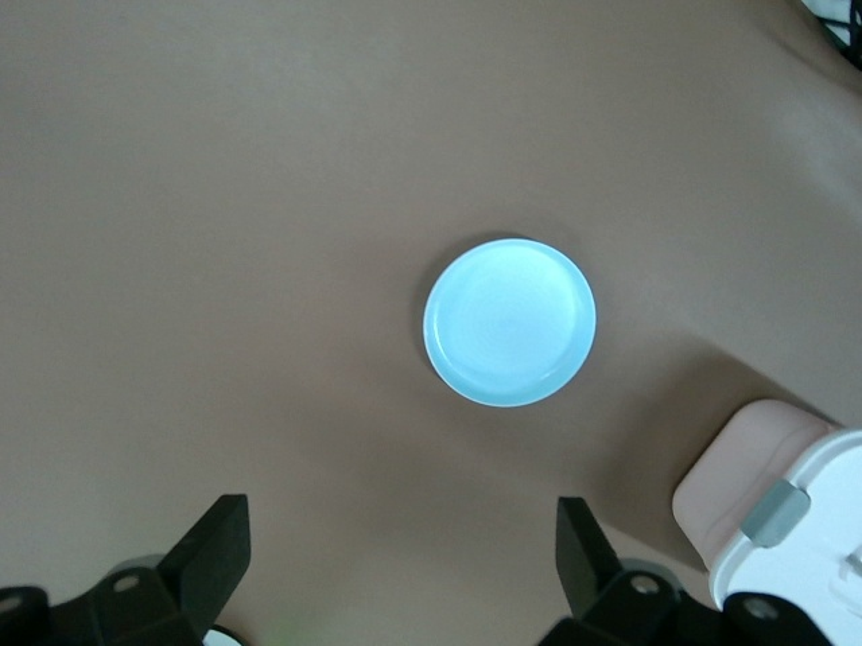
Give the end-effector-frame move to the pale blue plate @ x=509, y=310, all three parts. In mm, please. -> Right: 90 mm, up: 47 mm, forward: 410 mm
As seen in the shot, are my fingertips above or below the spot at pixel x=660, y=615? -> Above
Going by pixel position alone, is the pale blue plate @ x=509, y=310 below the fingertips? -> No
